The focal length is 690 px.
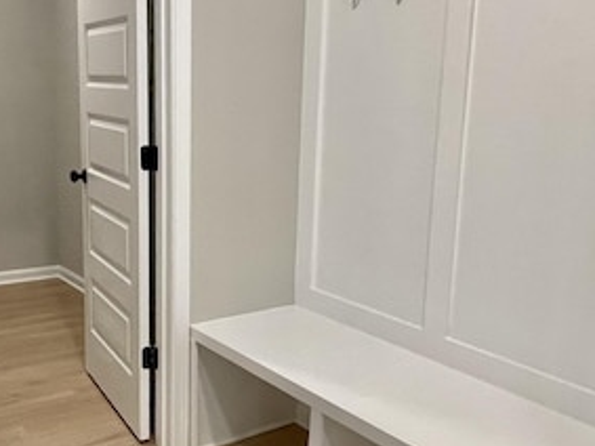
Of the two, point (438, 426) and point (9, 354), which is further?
point (9, 354)

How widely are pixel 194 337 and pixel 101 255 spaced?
0.71m

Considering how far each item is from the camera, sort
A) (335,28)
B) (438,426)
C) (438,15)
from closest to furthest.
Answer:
(438,426)
(438,15)
(335,28)

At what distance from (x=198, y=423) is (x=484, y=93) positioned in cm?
158

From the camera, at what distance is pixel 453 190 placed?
2.08m

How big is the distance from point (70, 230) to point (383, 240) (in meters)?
2.95

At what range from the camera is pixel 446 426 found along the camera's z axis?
1764mm

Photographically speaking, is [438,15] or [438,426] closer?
[438,426]

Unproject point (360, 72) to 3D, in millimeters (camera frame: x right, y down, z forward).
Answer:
(218, -515, 2370)

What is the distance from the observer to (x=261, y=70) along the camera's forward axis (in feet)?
8.20

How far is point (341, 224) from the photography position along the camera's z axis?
251cm

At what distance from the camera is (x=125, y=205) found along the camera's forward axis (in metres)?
2.62

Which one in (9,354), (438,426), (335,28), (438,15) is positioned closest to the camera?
(438,426)

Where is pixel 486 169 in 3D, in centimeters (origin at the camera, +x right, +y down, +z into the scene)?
(55, -15, 199)

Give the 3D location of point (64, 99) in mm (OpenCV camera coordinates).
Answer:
(-1531, -808, 4577)

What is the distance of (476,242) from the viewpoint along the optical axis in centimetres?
204

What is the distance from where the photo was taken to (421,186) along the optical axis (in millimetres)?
2192

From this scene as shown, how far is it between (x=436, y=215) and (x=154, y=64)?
42.7 inches

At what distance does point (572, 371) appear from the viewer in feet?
5.93

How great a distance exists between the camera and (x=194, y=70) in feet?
7.70

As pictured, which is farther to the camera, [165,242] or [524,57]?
[165,242]

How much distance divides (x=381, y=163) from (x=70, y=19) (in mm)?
2917

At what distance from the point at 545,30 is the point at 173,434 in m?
1.86
